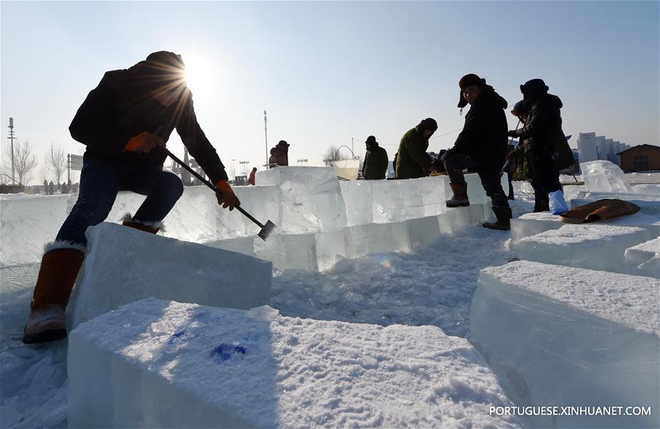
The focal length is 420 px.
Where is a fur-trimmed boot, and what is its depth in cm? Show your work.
Position in the image: (53, 292)
Edges: (39, 342), (67, 243)
Size in the image = √((67 − 39)² + (342 − 243)²) = 103 px
Physical size ≈ 42.4 cm
Depth = focal length × physical size / size in the image = 420 × 42.4 / 103 = 172.9 cm
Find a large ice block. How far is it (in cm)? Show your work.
Position in the image: (162, 273)
Edges: (81, 271), (270, 277)
Size in the image = √((270 − 81)² + (277 − 271)²) = 189 px
Physical size ≈ 83.7 cm
Depth = focal length × physical size / size in the image = 420 × 83.7 / 189 = 186.0 cm
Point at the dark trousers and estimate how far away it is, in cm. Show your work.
Position in the image: (107, 190)
Edges: (61, 225), (179, 178)
Size in the image = √((179 − 61)² + (225 − 178)²) = 127 px
Physical size ≈ 63.6 cm
Depth = focal length × physical size / size in the image = 420 × 63.6 / 127 = 210.3 cm
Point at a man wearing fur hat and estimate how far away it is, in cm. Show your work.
Position in the image: (122, 165)
Edges: (31, 341), (181, 59)
Size in the image = √((181 − 31)² + (341 − 59)²) = 319 px
Physical size ≈ 165.9 cm
Depth = focal length × physical size / size in the image = 420 × 165.9 / 319 = 218.4 cm
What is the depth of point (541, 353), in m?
1.377
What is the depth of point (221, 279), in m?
2.052
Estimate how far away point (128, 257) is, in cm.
180.0
